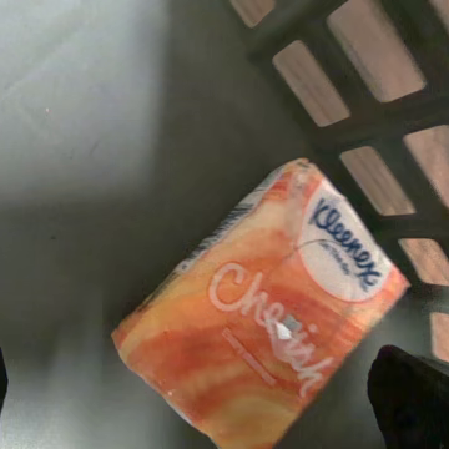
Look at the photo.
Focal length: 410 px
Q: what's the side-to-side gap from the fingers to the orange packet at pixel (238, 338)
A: Right 0.015 m.
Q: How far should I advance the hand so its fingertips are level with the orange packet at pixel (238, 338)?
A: 0.011 m.
